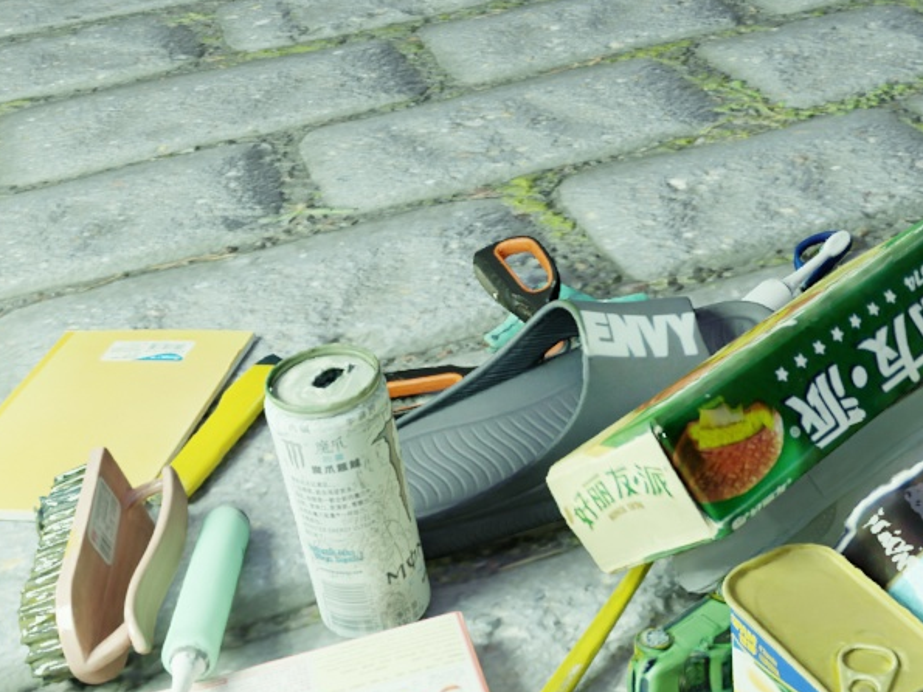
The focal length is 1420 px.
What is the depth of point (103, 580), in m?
0.707
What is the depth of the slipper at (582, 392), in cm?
77.2
